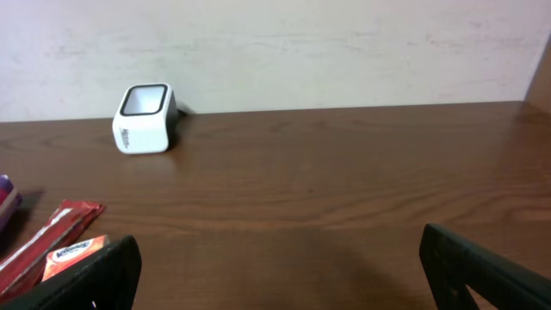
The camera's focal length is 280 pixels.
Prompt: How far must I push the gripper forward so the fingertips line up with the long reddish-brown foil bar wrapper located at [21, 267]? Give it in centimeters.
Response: 12.1

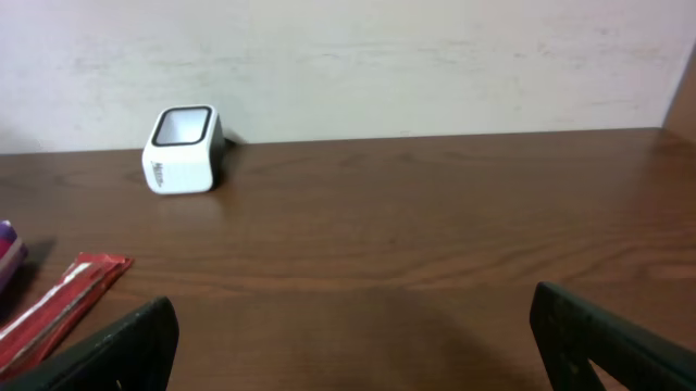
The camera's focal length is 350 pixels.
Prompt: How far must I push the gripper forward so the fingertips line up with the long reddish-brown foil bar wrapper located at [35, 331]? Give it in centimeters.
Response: 12.6

